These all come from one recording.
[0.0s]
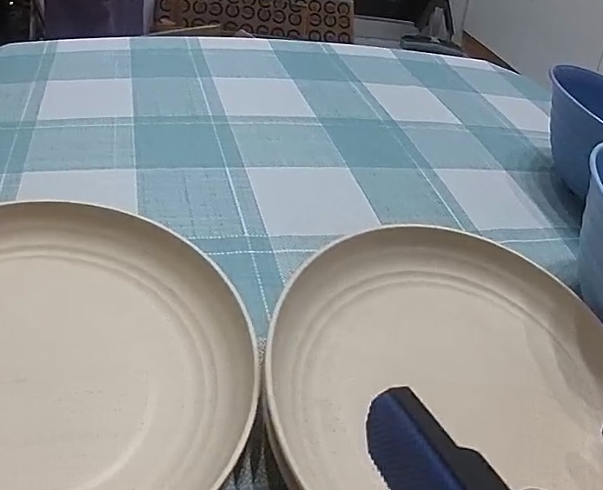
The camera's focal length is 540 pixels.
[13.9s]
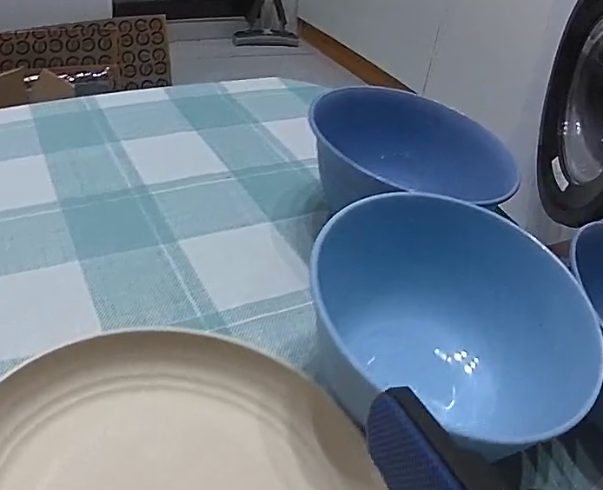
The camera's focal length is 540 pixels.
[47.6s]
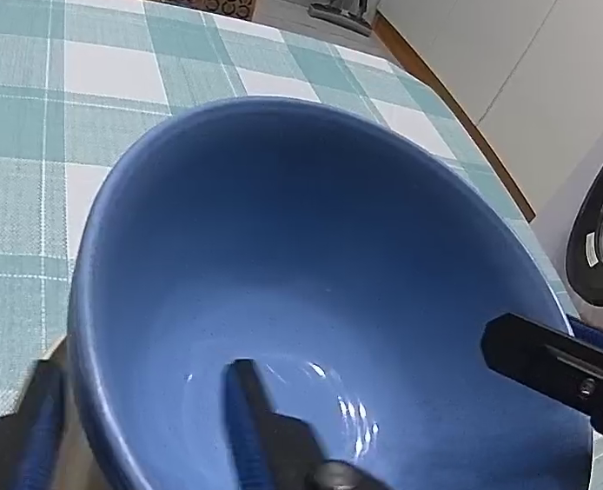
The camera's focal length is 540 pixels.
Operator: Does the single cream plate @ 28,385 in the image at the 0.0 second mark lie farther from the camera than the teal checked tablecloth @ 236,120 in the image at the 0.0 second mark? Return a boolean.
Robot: False
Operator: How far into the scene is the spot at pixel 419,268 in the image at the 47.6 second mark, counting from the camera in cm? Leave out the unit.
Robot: 21
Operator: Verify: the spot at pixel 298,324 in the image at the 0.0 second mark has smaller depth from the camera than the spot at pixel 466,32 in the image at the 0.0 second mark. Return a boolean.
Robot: True
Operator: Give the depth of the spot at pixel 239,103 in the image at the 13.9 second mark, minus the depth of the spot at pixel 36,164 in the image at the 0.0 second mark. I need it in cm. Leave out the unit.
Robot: 25
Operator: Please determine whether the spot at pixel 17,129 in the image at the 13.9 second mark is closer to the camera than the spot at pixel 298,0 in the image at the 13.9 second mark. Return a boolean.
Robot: True
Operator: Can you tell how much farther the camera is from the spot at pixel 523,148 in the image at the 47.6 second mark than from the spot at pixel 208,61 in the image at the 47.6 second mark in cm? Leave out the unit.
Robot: 104
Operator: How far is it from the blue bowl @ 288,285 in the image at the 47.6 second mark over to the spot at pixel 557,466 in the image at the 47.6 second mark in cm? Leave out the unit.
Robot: 12
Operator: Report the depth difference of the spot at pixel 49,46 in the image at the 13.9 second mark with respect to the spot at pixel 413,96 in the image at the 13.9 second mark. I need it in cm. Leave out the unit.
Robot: 59
